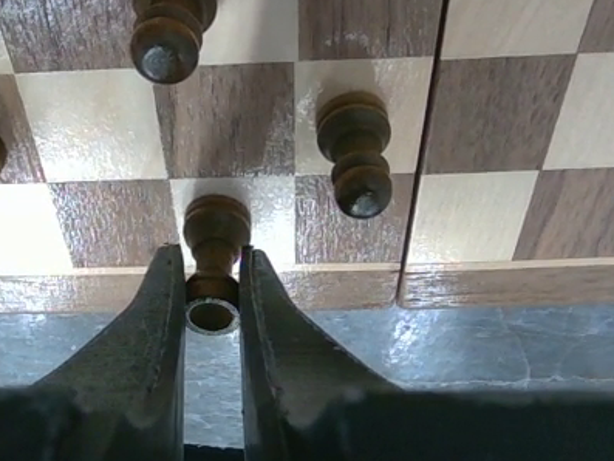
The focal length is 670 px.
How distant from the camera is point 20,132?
143 mm

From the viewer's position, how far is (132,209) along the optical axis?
0.162m

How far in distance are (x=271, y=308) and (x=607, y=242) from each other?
11.0 cm

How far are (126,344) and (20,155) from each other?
7.9cm

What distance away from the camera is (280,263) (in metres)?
0.179

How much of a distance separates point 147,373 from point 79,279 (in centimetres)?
10.8

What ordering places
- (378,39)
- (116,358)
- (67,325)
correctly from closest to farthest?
(116,358) < (378,39) < (67,325)

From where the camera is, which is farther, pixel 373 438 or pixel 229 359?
pixel 229 359

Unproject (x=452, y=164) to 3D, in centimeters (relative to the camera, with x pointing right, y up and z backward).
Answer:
(3.3, 1.5, -15.8)

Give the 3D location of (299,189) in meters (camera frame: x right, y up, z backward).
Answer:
(-0.002, 0.010, -0.160)

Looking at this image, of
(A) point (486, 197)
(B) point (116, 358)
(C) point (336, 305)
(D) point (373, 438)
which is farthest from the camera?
(C) point (336, 305)

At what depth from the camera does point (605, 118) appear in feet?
0.498

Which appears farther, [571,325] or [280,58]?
[571,325]

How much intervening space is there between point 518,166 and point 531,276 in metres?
0.041

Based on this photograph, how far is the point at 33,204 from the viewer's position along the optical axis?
15.9 cm

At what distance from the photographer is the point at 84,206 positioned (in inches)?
6.31

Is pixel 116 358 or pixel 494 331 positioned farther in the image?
pixel 494 331

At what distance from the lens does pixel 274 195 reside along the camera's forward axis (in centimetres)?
16.2

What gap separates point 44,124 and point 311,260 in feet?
0.251

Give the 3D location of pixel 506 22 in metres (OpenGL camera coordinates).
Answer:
(0.039, 0.041, -0.133)

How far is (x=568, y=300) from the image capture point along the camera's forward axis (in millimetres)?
197

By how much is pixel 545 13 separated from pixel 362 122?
4.0 centimetres

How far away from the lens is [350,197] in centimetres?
12.8
